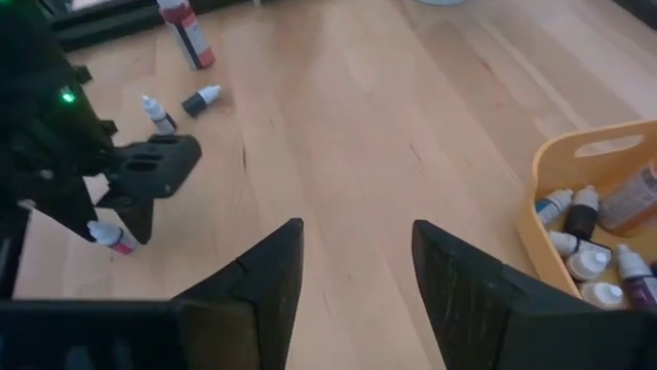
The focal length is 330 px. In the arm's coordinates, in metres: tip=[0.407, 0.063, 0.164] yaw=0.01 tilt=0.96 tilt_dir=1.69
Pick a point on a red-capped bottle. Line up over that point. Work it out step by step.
Red-capped bottle: pixel (187, 36)
Going straight down, the gripper lands at: (374, 332)
Gap right in the image ≈ -0.194 m
Gap up in the image ≈ 0.316 m
Image right, in the arm's axes = (cos(yaw), sin(yaw)) = (cos(0.01), sin(0.01)) = (1.000, 0.010)
Image up, in the arm's axes = (-sin(yaw), cos(yaw)) = (-0.010, 1.000)
Move = gap right * image right + gap up * image up = -0.194 * (1.000, 0.010) + 0.316 * (-0.010, 1.000) = (-0.197, 0.314) m
Target = tip + move = (0.407, 0.063) + (-0.197, 0.314) = (0.210, 0.377) m
Distance to move = sqrt((-0.197)^2 + 0.314^2) = 0.371 m
Lined up before the move (within 0.02 m)? 0.371 >= 0.02, so no
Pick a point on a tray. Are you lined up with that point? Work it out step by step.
Tray: pixel (559, 164)
Going straight down, the gripper lands at: (374, 332)
Gap right in the image ≈ 0.147 m
Gap up in the image ≈ 0.104 m
Image right, in the arm's axes = (cos(yaw), sin(yaw)) = (cos(0.01), sin(0.01)) = (1.000, 0.010)
Image up, in the arm's axes = (-sin(yaw), cos(yaw)) = (-0.010, 1.000)
Move = gap right * image right + gap up * image up = 0.147 * (1.000, 0.010) + 0.104 * (-0.010, 1.000) = (0.146, 0.105) m
Target = tip + move = (0.407, 0.063) + (0.146, 0.105) = (0.553, 0.168) m
Distance to move = sqrt(0.146^2 + 0.105^2) = 0.180 m
Lined up (within 0.02 m)? 0.180 >= 0.02, so no
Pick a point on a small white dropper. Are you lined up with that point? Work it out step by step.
Small white dropper: pixel (156, 113)
Going straight down, the gripper lands at: (374, 332)
Gap right in the image ≈ -0.212 m
Gap up in the image ≈ 0.211 m
Image right, in the arm's axes = (cos(yaw), sin(yaw)) = (cos(0.01), sin(0.01)) = (1.000, 0.010)
Image up, in the arm's axes = (-sin(yaw), cos(yaw)) = (-0.010, 1.000)
Move = gap right * image right + gap up * image up = -0.212 * (1.000, 0.010) + 0.211 * (-0.010, 1.000) = (-0.214, 0.209) m
Target = tip + move = (0.407, 0.063) + (-0.214, 0.209) = (0.193, 0.272) m
Distance to move = sqrt((-0.214)^2 + 0.209^2) = 0.299 m
Lined up (within 0.02 m)? 0.299 >= 0.02, so no
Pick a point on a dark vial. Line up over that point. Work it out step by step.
Dark vial: pixel (199, 100)
Going straight down, the gripper lands at: (374, 332)
Gap right in the image ≈ -0.179 m
Gap up in the image ≈ 0.244 m
Image right, in the arm's axes = (cos(yaw), sin(yaw)) = (cos(0.01), sin(0.01)) = (1.000, 0.010)
Image up, in the arm's axes = (-sin(yaw), cos(yaw)) = (-0.010, 1.000)
Move = gap right * image right + gap up * image up = -0.179 * (1.000, 0.010) + 0.244 * (-0.010, 1.000) = (-0.181, 0.242) m
Target = tip + move = (0.407, 0.063) + (-0.181, 0.242) = (0.226, 0.305) m
Distance to move = sqrt((-0.181)^2 + 0.242^2) = 0.302 m
Lined up before the move (within 0.02 m)? 0.302 >= 0.02, so no
